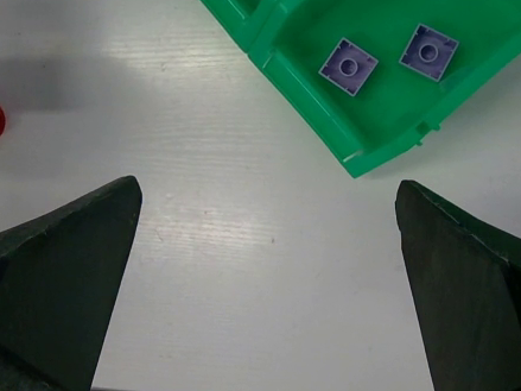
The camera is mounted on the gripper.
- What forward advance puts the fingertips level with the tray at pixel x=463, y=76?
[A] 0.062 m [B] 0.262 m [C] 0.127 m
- C
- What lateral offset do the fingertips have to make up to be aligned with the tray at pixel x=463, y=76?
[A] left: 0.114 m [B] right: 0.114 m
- B
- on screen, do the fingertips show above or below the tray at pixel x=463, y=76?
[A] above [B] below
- B
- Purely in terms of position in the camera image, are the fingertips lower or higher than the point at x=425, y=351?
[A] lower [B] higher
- B
